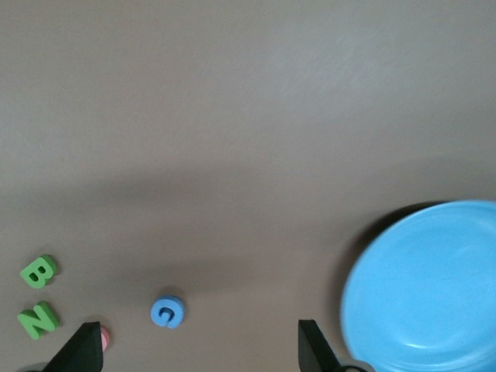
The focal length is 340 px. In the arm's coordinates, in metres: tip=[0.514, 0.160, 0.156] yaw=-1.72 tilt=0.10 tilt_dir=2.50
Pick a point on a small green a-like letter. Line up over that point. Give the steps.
Small green a-like letter: pixel (40, 320)
Spot straight below the gripper: (216, 234)
Error right in the image ≈ -0.180 m
Error up in the image ≈ -0.089 m
Image right, in the arm's axes = (cos(yaw), sin(yaw)) = (cos(-1.72), sin(-1.72)) = (-0.149, -0.989)
Image up, in the arm's axes = (-sin(yaw), cos(yaw)) = (0.989, -0.149)
Move = error right × image right + error up × image up = -0.180 × (-0.149, -0.989) + (-0.089) × (0.989, -0.149) = (-0.061, 0.191) m
Target = tip + move = (0.514, 0.160) + (-0.061, 0.191) = (0.453, 0.351) m
Distance to move = √((-0.061)² + 0.191²) = 0.201 m
Already lined up (within 0.02 m)? 0.201 ≥ 0.02, so no
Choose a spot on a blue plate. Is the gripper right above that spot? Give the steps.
Blue plate: pixel (418, 310)
Spot straight below the gripper: (216, 234)
Error right in the image ≈ 0.197 m
Error up in the image ≈ -0.078 m
Image right, in the arm's axes = (cos(yaw), sin(yaw)) = (cos(-1.72), sin(-1.72)) = (-0.149, -0.989)
Image up, in the arm's axes = (-sin(yaw), cos(yaw)) = (0.989, -0.149)
Move = error right × image right + error up × image up = 0.197 × (-0.149, -0.989) + (-0.078) × (0.989, -0.149) = (-0.106, -0.183) m
Target = tip + move = (0.514, 0.160) + (-0.106, -0.183) = (0.408, -0.023) m
Distance to move = √((-0.106)² + (-0.183)²) = 0.211 m
Lined up (within 0.02 m)? 0.211 ≥ 0.02, so no
